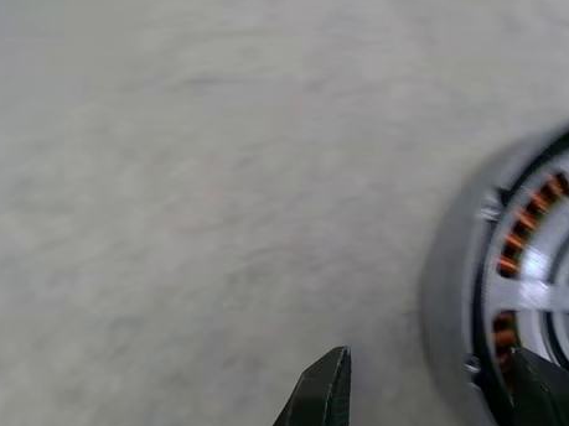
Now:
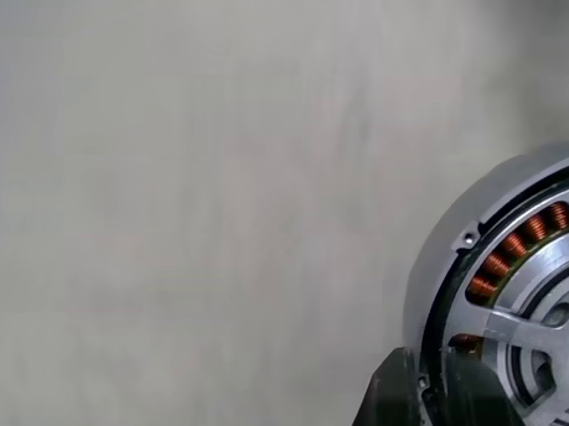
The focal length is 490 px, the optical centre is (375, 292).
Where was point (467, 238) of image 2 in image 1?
moved
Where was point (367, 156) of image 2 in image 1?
out of view
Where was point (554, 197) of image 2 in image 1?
moved
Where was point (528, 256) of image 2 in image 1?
moved
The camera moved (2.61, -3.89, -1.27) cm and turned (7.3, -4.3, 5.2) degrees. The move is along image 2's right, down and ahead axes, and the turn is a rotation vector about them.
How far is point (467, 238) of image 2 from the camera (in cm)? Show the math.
In image 1: it moved, so can't triangulate
Depth: about 9.4 cm
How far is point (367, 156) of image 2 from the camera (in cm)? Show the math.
In image 1: out of view, so can't triangulate
Depth: about 14.7 cm
